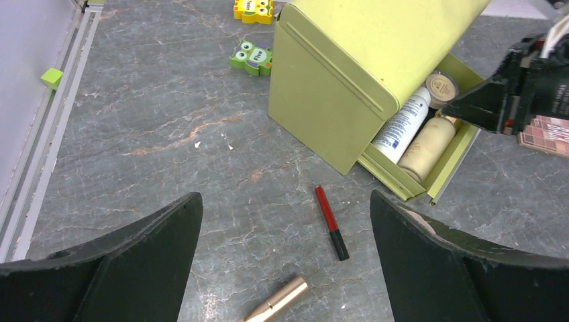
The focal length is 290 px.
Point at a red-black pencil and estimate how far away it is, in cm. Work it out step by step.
Location: (331, 221)
Edge pixels: (317, 186), (344, 260)
Span in pixels = sqrt((344 - 317)**2 + (260 - 186)**2) = 79 px
Physical span ~ 10.1 cm
Depth = focal length * physical span / span in pixels = 290 * 10.1 / 79 = 37.1 cm
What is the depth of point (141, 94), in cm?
44.1
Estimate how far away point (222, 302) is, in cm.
33.6
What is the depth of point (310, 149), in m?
0.433
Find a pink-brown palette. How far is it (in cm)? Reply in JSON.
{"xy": [547, 131], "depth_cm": 49.2}
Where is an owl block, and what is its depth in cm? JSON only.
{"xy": [250, 58], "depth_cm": 47.3}
